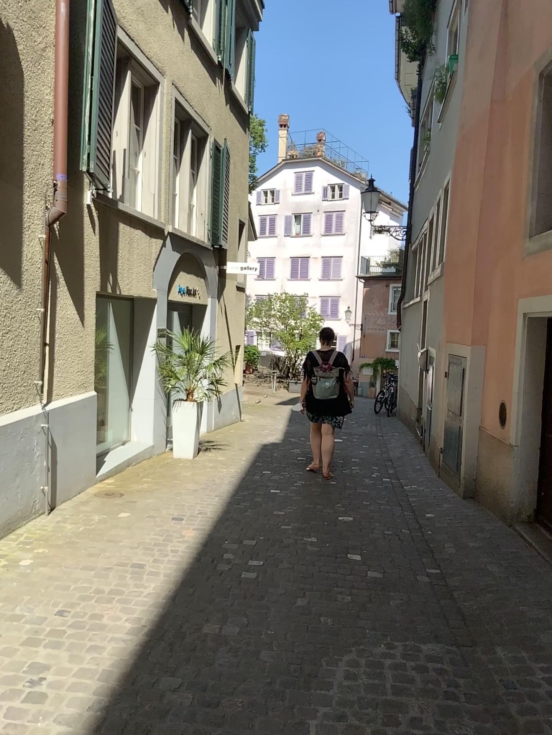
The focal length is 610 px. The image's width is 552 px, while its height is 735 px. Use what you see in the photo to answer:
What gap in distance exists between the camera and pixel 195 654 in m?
2.70

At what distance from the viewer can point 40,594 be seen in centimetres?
323

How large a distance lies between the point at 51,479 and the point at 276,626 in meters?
2.50

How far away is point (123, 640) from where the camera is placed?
2.81 m

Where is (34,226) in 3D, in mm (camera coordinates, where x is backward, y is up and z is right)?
(-4445, 1004, -1757)

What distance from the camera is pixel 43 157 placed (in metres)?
4.56

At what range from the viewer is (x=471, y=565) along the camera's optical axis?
13.3ft

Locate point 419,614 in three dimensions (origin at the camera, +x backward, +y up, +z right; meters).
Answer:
(-3.29, -1.34, 0.76)

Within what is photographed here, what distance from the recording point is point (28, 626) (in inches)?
113

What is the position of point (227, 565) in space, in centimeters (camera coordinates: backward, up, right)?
(-386, -126, -31)

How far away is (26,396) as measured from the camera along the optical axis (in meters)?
4.41

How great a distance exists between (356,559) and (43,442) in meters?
2.44

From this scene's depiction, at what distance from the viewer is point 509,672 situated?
2.69 metres

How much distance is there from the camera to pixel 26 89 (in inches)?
166

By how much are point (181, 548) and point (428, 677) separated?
78.3 inches
